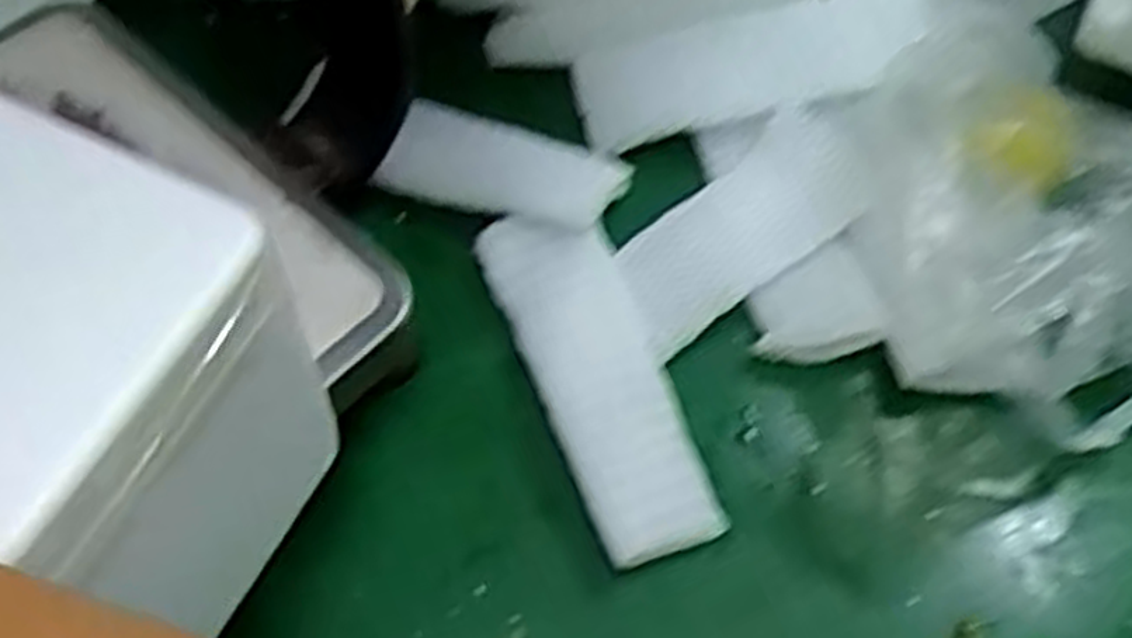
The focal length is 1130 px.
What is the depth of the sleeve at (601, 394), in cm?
61.3
